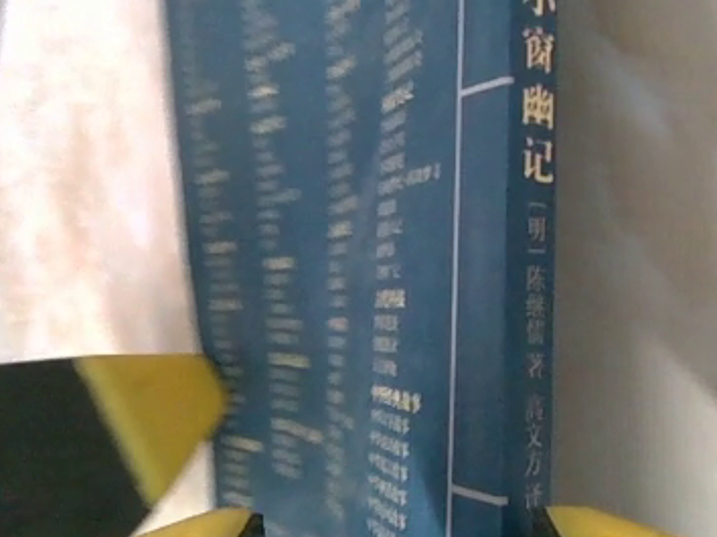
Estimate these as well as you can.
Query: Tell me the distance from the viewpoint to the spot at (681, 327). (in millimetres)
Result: 111 mm
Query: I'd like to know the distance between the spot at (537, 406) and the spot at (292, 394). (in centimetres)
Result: 8.4 cm
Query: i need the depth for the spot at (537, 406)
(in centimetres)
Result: 10.2 cm
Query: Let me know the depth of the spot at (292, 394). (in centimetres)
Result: 17.6 cm
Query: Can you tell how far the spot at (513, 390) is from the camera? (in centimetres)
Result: 10.1 cm
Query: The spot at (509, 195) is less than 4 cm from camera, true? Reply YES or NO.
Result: NO
